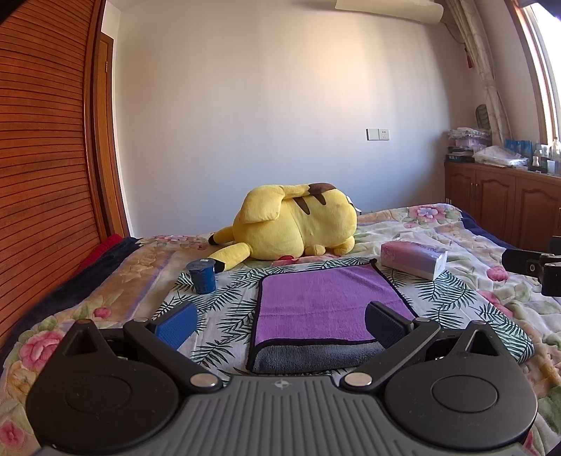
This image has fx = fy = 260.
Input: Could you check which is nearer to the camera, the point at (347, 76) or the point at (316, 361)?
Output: The point at (316, 361)
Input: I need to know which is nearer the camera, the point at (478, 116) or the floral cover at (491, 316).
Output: The floral cover at (491, 316)
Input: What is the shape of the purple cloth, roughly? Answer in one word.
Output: Rectangle
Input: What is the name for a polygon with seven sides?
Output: A heptagon
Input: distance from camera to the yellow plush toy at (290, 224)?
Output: 749 mm
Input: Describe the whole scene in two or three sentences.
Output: A robot gripper's black fingers reach over a surface spread with floral and leaf-patterned fabric. A purple cloth with a dark edge lies in the middle, with a big yellow plush toy behind it and a few small items around it. Beyond are a plain pale wall, brown wooden cabinets on the right and a reddish-brown slatted panel on the left.
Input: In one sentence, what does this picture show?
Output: It shows a gripper's view of a room where a plush toy, a cloth and some small objects are laid out on patterned fabric.
